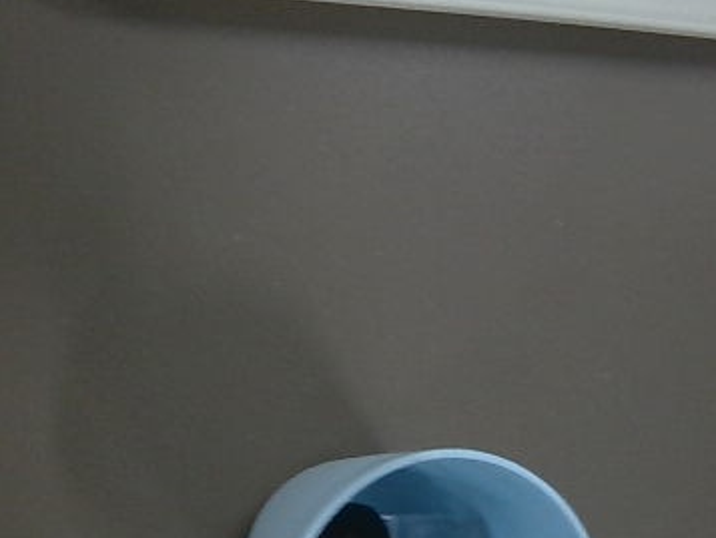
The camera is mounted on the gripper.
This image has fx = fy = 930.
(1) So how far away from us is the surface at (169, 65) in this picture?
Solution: Around 271 mm.
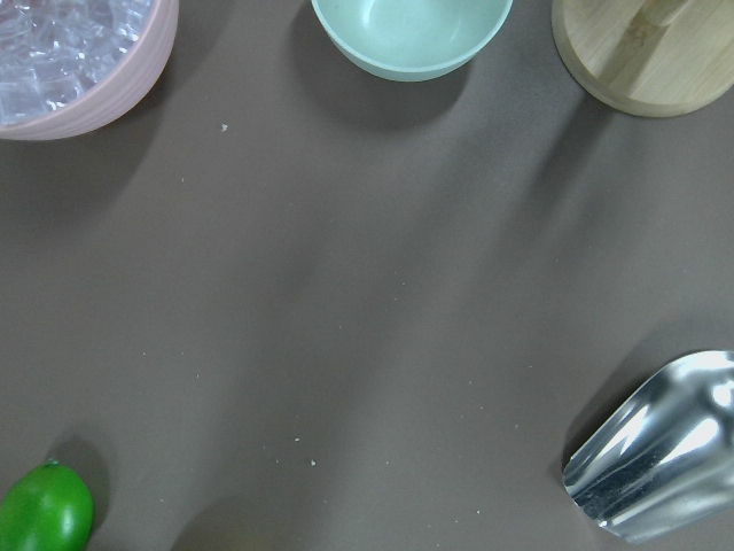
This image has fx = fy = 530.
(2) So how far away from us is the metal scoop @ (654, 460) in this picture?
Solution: Around 348 mm.
